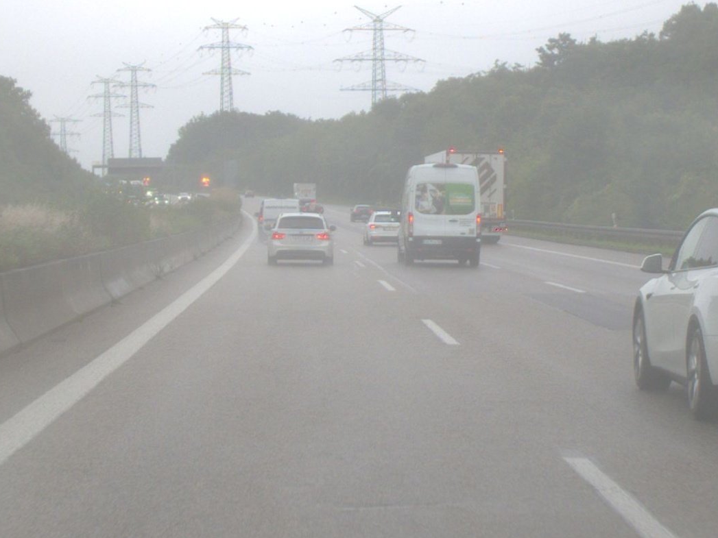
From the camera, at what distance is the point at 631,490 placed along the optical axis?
13336mm

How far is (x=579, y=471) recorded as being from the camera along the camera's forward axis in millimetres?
14164

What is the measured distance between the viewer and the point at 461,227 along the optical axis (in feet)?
201

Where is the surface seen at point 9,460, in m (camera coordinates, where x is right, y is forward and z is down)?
(-2.16, 14.53, 1.17)

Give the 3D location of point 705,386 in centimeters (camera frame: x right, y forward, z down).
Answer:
(224, 1521, 76)

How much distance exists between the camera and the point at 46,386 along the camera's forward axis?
20009 millimetres

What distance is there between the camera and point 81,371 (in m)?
22.1

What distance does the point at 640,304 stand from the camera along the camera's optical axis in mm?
15232

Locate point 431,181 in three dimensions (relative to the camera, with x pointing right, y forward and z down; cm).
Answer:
(189, 6129, -228)

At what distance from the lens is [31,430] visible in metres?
16.4

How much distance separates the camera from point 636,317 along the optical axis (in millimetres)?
15203

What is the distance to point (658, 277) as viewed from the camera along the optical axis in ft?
49.5
